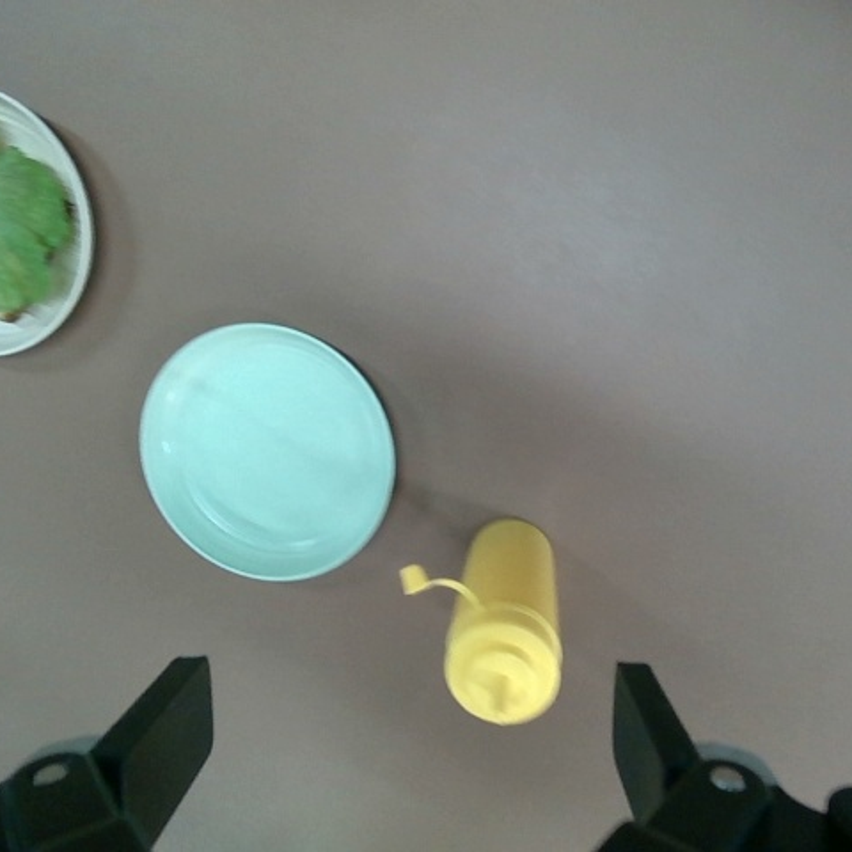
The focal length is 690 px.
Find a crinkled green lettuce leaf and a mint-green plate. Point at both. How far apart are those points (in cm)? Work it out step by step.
Crinkled green lettuce leaf: pixel (0, 205), depth ≈ 49.2 cm
Mint-green plate: pixel (268, 457), depth ≈ 53.3 cm
Difference in the image plane ≈ 26.0 cm
Depth difference = 53.3 - 49.2 = 4.1 cm
Straight-line distance = √(difference in the image plane² + depth difference²) = √(26.0² + 4.1²) = 26.3 cm
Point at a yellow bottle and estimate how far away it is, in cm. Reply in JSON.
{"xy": [504, 648], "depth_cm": 36.5}
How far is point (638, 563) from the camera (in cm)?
51.8
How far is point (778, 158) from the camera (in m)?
0.453
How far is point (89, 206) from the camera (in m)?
0.511
